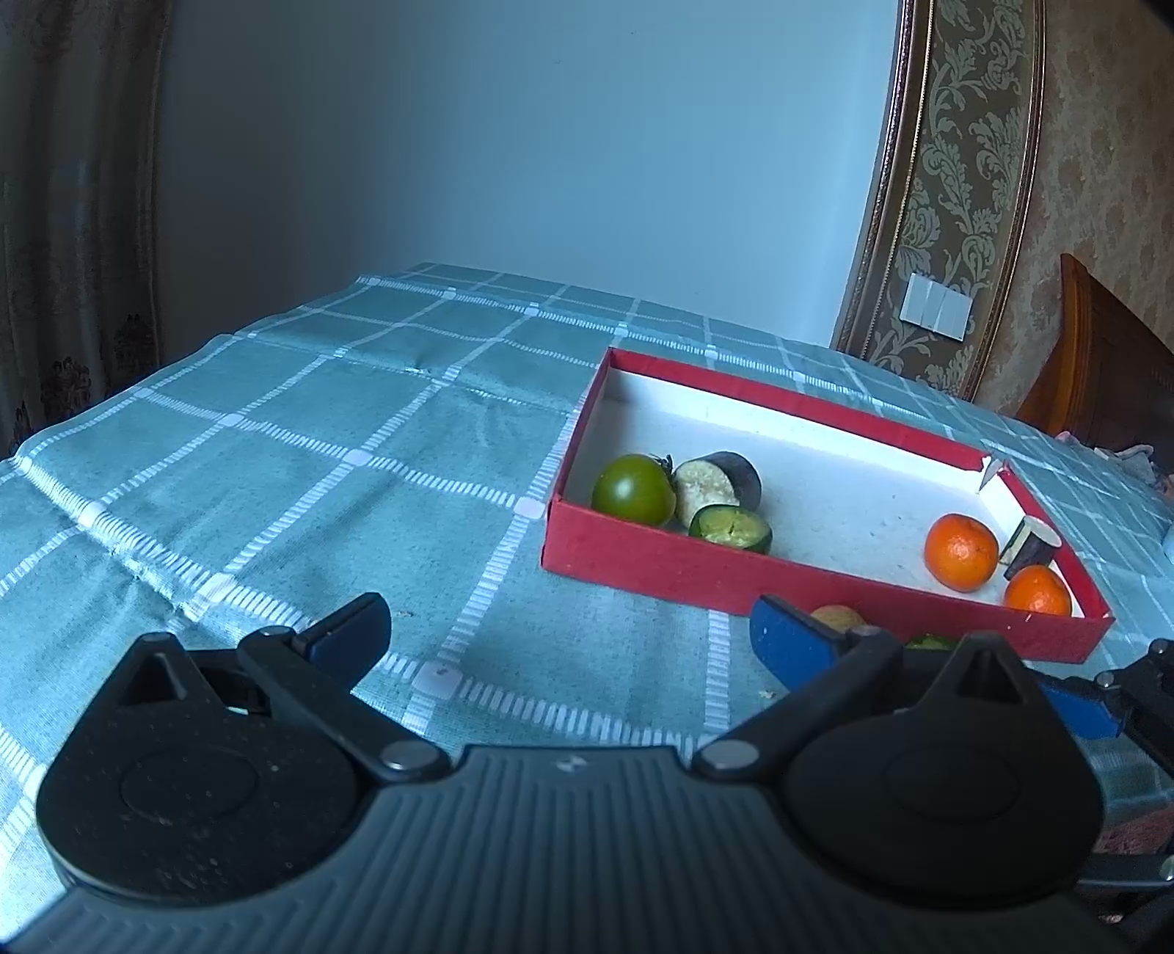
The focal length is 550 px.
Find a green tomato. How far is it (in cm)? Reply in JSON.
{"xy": [633, 488], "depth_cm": 21.6}
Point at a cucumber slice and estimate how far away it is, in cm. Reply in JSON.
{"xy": [723, 525], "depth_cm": 20.3}
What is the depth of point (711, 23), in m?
0.620
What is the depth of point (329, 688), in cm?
7.4
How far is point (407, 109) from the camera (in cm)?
67.7
